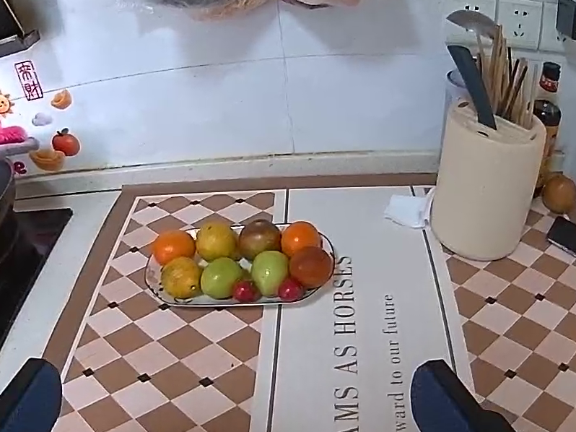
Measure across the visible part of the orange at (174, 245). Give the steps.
True size ≈ 6.2 cm
Edge pixels: (152, 252), (194, 239)
Apparent size = √((194 - 152)² + (252 - 239)²) = 44 px
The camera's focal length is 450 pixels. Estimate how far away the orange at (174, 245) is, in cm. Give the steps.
Distance from the camera = focal length · true size / apparent size = 450 · 6.2 / 44 = 63.4 cm
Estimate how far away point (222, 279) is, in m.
0.583
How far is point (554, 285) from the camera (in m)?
0.528
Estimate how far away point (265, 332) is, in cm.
56.6
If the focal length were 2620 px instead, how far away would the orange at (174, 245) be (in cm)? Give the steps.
Distance from the camera = focal length · true size / apparent size = 2620 · 6.2 / 44 = 369.2 cm
